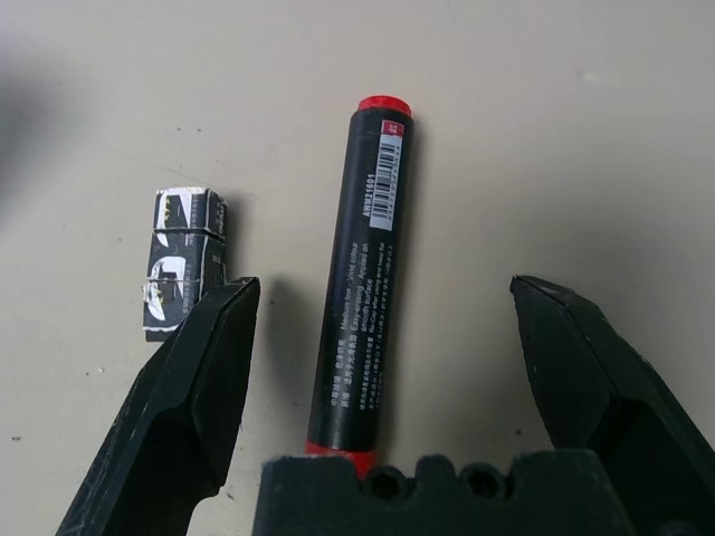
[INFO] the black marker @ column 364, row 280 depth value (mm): 113
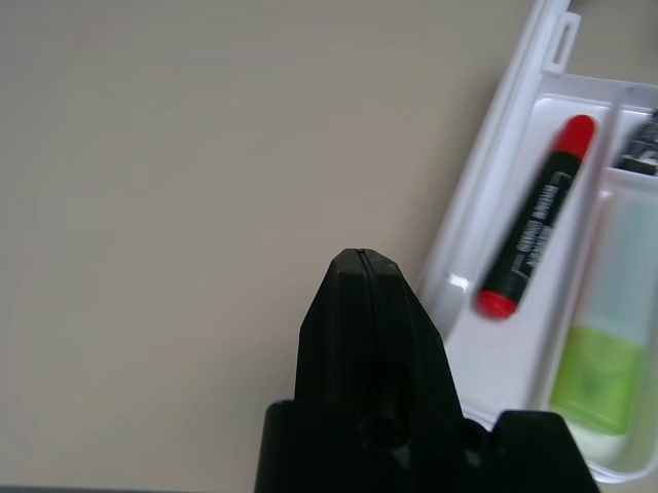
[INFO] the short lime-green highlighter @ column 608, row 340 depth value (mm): 157
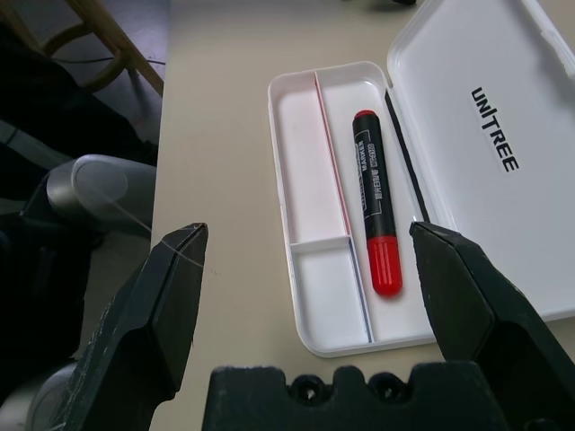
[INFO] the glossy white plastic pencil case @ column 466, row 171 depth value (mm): 194
